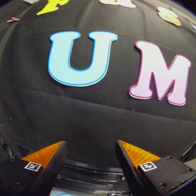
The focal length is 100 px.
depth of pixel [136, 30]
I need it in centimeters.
The camera is 36.2 cm from pixel [136, 30].
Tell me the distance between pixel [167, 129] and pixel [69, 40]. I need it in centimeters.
Just about 72.1 cm.
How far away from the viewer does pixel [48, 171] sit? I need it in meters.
It's 0.059 m away.
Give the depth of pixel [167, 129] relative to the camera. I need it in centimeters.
I'd say 43.5 cm.
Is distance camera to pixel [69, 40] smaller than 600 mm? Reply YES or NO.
YES.
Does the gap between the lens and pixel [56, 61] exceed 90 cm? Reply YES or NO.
NO.
